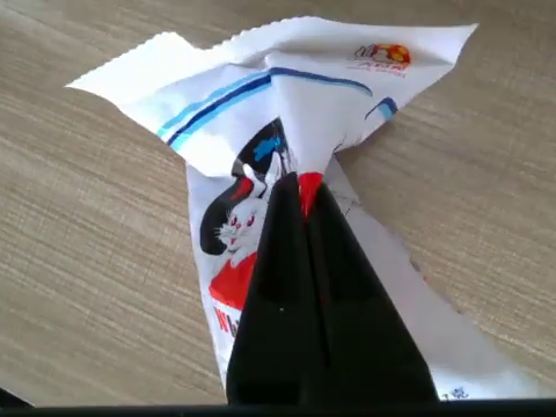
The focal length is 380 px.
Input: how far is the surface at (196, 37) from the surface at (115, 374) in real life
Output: 18 centimetres
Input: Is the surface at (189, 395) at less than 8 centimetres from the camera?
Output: Nope
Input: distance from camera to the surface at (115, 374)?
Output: 20 centimetres
